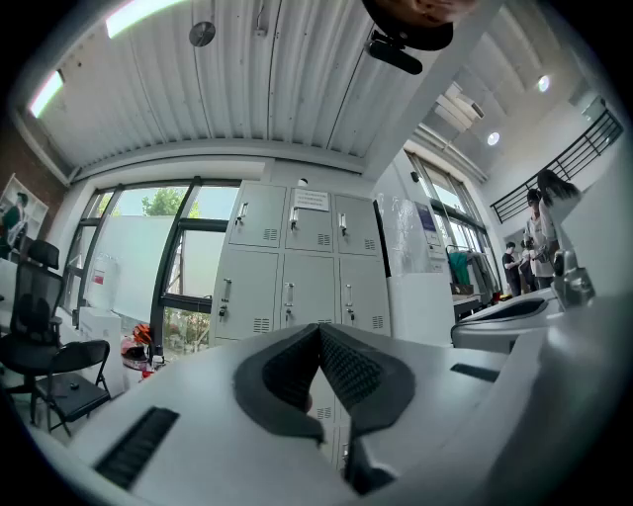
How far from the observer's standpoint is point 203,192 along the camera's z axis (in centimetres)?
154.9

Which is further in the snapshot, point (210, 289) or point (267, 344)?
point (210, 289)

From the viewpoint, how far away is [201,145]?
1.25 m

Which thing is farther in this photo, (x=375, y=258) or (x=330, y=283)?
(x=375, y=258)

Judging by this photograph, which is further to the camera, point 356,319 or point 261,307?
point 356,319

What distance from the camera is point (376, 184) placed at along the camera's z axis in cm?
175.8

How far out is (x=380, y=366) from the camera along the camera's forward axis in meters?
0.05

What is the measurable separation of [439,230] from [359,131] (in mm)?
1681

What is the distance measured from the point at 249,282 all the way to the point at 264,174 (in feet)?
4.02

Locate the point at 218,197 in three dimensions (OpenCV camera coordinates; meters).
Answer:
(-1.207, -0.673, 1.566)

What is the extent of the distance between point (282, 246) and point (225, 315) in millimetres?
419

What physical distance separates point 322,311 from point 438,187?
412.0cm

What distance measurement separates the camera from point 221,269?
2.062 ft

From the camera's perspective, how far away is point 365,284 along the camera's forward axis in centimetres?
76.4

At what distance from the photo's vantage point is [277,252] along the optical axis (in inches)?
28.32

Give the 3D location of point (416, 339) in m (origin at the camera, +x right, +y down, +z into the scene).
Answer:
(0.544, 0.479, 0.662)

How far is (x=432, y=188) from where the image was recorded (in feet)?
8.72

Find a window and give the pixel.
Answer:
(137, 258)
